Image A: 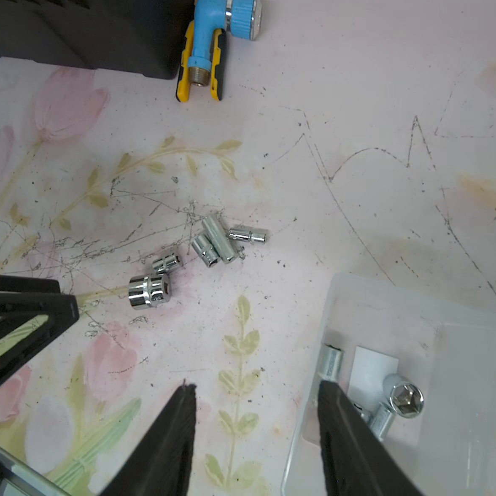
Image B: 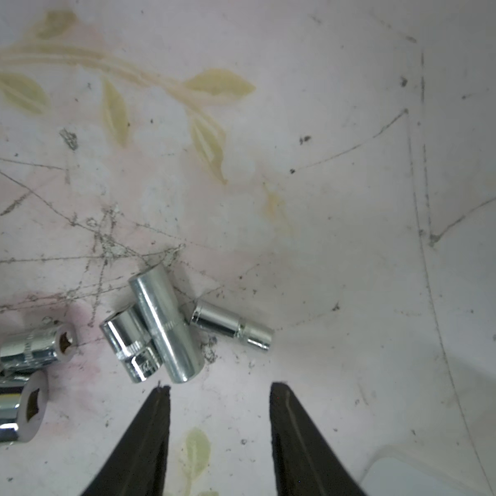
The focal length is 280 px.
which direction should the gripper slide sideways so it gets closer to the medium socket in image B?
left
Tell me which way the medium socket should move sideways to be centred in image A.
right
